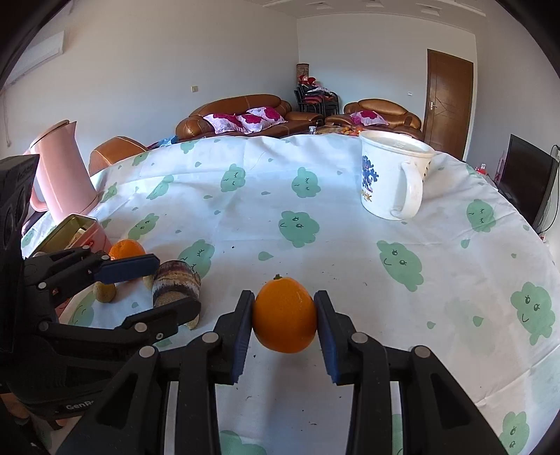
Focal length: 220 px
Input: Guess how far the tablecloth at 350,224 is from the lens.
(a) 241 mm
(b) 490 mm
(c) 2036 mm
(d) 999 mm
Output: a
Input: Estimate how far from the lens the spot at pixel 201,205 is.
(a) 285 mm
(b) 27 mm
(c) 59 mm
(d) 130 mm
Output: a
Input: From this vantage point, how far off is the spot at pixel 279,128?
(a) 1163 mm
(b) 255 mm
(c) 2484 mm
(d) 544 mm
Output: c
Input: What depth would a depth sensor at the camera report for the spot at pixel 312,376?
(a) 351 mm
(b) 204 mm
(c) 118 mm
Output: c
